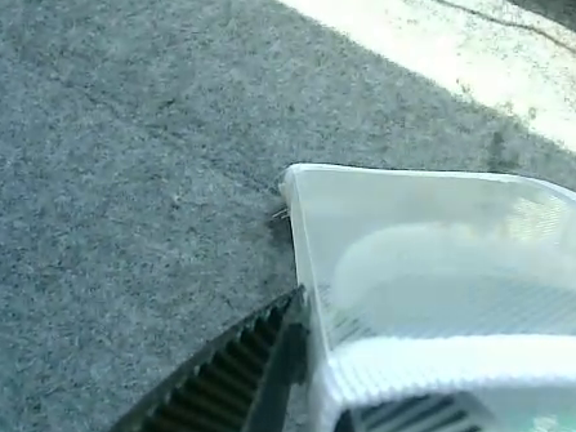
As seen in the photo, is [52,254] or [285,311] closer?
[285,311]

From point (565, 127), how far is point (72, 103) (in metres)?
0.270

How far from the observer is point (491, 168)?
0.307 metres

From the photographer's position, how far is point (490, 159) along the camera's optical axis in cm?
30.9

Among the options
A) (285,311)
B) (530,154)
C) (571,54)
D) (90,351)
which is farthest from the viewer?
(571,54)

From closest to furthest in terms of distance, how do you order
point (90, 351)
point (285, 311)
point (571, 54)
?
point (285, 311) < point (90, 351) < point (571, 54)

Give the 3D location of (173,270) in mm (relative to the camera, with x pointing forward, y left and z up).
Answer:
(287, 55, -26)

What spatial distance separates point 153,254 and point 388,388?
0.716 feet

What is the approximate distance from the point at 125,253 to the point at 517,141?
0.214 meters

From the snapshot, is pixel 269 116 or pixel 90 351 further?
pixel 269 116

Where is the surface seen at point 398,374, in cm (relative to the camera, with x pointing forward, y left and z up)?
(8.9, -1.7, -2.5)

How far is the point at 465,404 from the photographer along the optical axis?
87 mm

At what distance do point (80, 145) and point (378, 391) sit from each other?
0.265m

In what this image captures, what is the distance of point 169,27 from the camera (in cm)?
34.5

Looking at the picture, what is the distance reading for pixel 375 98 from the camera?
32.5cm

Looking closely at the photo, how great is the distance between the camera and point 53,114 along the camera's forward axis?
32.3 cm

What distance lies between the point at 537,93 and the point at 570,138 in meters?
0.033

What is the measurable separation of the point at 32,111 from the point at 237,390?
0.887 ft

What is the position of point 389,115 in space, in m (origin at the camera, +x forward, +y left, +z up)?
(0.320, -0.056, 0.056)

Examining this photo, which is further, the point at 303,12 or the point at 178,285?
the point at 303,12

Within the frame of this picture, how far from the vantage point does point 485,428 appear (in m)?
0.081

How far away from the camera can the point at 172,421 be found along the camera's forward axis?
0.091m

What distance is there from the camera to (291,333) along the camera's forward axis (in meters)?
0.124
